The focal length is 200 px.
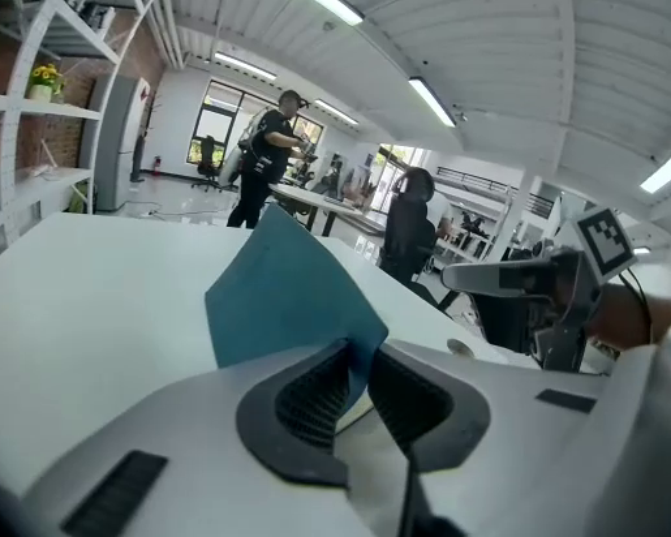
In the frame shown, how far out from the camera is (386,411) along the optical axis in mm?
86

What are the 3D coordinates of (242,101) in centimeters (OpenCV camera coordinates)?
(-243.3, -408.7, 369.4)

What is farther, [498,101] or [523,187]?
[523,187]

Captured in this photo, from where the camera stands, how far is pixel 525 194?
248.6 cm

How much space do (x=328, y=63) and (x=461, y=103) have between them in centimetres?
226.7

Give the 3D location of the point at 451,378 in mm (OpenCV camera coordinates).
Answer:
(46, 46, 68)

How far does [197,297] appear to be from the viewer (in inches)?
9.43

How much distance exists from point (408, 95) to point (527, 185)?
8.924ft

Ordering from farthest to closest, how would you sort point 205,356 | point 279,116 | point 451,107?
point 451,107
point 279,116
point 205,356

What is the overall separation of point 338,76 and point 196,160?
3811 mm

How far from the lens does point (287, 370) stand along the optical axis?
0.261 feet

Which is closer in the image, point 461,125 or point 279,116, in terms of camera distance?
point 279,116

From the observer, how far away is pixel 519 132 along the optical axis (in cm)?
189.6

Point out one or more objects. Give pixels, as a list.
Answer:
- worktop (78, 293)

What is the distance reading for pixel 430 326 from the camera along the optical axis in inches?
13.98

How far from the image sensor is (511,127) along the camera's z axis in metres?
1.899

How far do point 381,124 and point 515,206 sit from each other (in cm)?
341.9

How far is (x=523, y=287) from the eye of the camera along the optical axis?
13.0cm
